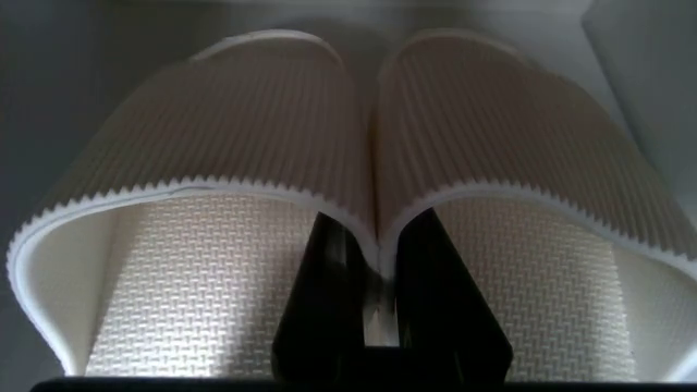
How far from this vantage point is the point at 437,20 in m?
0.223

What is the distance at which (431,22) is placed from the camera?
221 millimetres

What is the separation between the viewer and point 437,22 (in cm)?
22.1

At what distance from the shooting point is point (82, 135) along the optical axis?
0.208 metres

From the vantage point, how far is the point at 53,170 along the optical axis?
0.195m

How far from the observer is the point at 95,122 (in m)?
0.211

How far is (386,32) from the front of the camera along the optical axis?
22.3 cm

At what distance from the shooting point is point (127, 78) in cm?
21.5
